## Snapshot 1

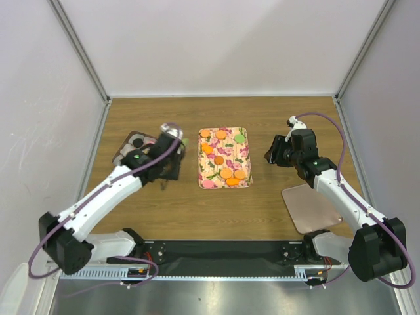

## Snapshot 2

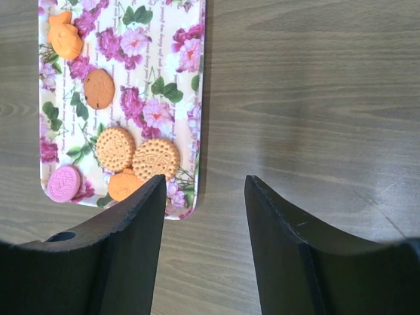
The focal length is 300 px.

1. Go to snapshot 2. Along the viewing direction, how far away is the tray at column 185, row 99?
Approximately 29.1 centimeters
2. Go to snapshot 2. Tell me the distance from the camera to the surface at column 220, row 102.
Approximately 28.2 centimeters
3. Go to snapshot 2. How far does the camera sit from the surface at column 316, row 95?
Approximately 25.1 centimeters
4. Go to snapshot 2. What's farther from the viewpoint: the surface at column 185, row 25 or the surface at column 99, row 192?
The surface at column 99, row 192
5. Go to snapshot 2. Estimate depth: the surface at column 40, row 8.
Approximately 34.1 centimeters
